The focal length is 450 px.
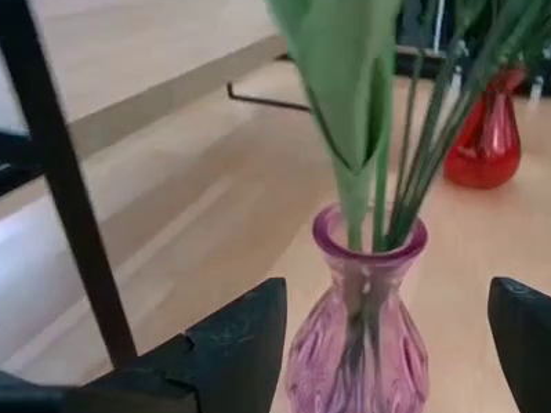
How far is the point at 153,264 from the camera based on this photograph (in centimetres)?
31.4

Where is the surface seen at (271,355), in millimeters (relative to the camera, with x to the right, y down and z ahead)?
(-1, 31, 91)

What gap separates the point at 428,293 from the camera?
27.5 centimetres

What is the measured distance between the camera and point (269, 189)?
39.3cm

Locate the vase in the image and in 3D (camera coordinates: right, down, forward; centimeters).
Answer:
(359,341), at (3.1, 4.9, 15.8)

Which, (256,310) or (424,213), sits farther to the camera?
(424,213)

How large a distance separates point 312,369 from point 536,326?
0.364 feet

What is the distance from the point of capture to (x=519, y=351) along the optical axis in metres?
0.08

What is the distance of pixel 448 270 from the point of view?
0.961 feet

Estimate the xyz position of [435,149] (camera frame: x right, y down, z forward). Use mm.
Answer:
(48, -17, 130)

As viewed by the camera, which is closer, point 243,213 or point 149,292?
point 149,292

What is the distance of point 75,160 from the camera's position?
0.13m

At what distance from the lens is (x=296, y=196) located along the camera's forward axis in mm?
382

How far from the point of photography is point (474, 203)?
36.0 centimetres

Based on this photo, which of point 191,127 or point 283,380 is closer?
point 283,380

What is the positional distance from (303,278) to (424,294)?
80 mm

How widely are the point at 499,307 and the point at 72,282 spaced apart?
277 mm

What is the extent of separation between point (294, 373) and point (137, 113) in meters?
0.12
